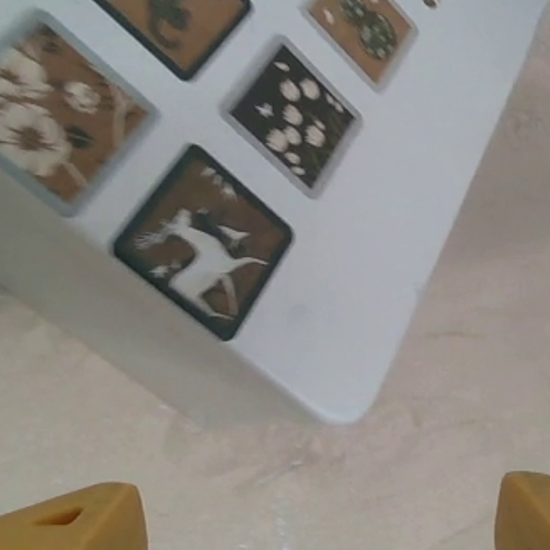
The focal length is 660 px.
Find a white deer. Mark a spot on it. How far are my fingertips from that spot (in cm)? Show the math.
Where the fingertips would meet: at (315, 505), depth ≈ 9.4 cm
White deer: at (212, 263), depth ≈ 16.9 cm
Ahead = object depth − fingertip depth = 16.9 − 9.4 = 7.5 cm
Right of the fingertips ≈ -2.6 cm
Down from the fingertips ≈ -3.5 cm
Straight-line distance = √(ahead² + right² + down²) = √(7.5² + (-2.6)² + (-3.5)²) = 8.7 cm
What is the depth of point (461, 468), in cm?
31.5
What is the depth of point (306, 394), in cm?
17.7
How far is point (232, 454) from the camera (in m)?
0.251
